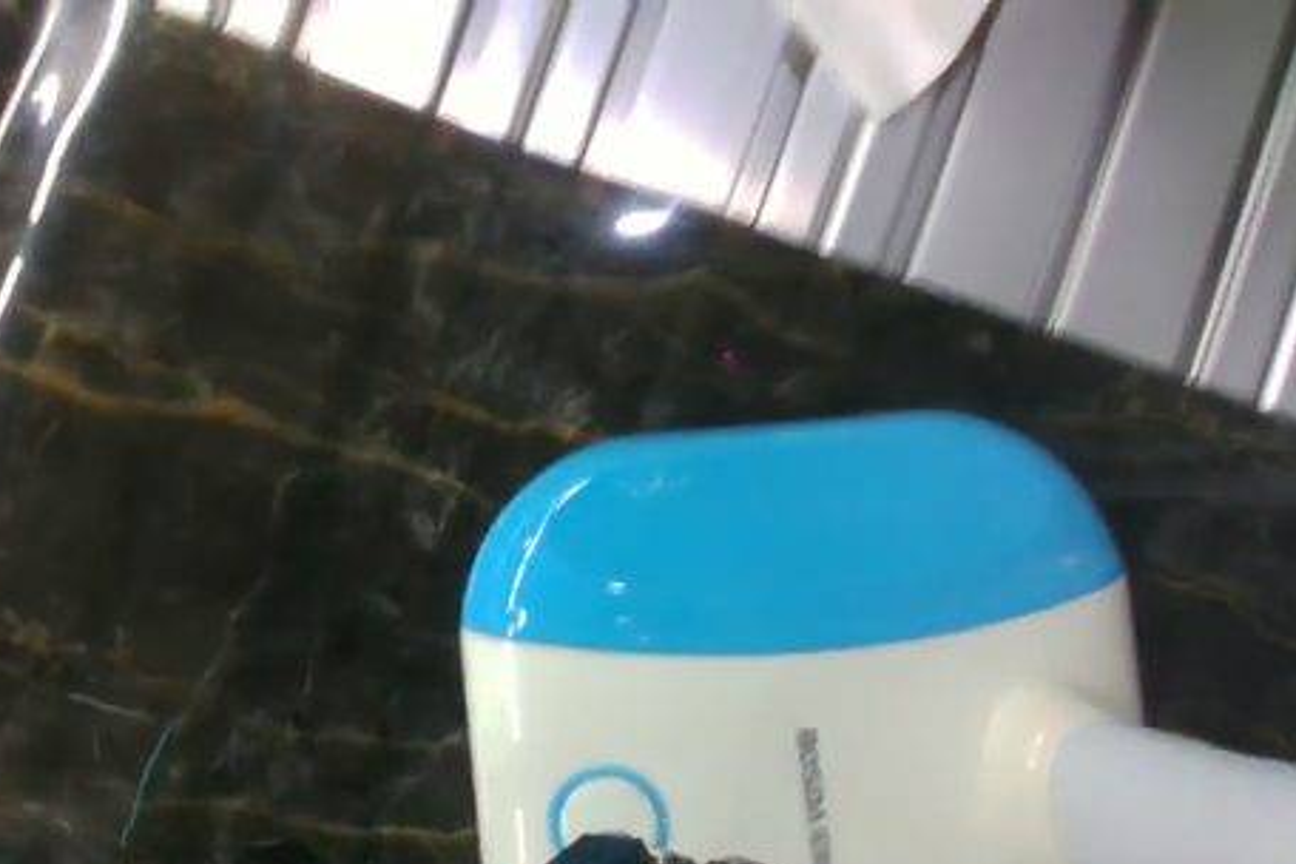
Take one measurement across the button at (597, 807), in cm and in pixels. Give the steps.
True size ≈ 2.6 cm
Endpoints: (552, 807), (666, 807)
Size in the image = 666 − 552 = 114 px
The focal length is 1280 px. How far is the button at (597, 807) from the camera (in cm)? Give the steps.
Distance from the camera = focal length × true size ÷ size in the image = 1280 × 2.6 ÷ 114 = 29.2 cm
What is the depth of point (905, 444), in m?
0.307
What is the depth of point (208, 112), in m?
0.318
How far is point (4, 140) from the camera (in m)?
0.316
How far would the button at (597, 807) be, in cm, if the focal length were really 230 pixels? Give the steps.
Distance from the camera = focal length × true size ÷ size in the image = 230 × 2.6 ÷ 114 = 5.2 cm
